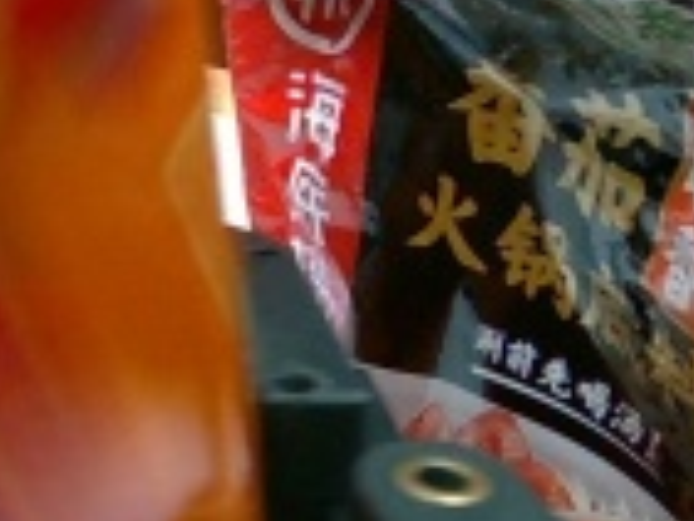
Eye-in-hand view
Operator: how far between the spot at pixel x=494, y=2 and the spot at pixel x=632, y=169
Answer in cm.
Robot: 3.2
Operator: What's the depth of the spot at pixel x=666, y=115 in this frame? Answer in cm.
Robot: 15.7
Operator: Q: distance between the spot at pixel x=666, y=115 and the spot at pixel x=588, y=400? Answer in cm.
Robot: 6.1
